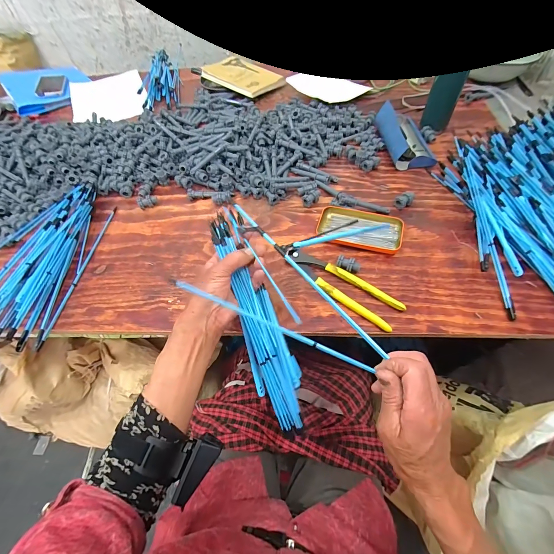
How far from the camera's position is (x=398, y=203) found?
0.555 m

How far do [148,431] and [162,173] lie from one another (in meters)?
0.529

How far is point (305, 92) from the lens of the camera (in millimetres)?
797

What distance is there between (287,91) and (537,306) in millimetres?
804

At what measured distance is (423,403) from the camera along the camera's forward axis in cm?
27.0

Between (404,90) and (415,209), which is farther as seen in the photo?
(404,90)

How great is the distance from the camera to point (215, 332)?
1.198 ft

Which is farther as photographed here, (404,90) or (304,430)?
(404,90)

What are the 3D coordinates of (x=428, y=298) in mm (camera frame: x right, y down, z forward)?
(237, 34, 457)

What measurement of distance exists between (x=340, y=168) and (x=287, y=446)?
1.873 ft

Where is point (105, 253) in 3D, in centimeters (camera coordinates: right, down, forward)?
(-33.3, -4.6, 56.8)

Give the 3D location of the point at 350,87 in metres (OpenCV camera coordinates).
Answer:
(0.203, -0.525, 0.809)

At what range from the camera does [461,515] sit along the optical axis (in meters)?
0.269

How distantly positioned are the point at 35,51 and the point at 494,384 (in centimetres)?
313.3

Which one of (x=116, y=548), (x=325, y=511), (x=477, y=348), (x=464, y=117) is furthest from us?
(x=477, y=348)

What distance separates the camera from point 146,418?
0.317m

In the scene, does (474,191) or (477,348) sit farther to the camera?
(477,348)

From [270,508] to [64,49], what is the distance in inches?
108.75

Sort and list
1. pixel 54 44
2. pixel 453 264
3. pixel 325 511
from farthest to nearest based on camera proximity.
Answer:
pixel 54 44 > pixel 453 264 > pixel 325 511

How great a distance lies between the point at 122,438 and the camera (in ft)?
1.037

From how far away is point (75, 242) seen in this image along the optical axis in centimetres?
56.7

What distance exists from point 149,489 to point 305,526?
236mm

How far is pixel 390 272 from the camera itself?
0.489 metres
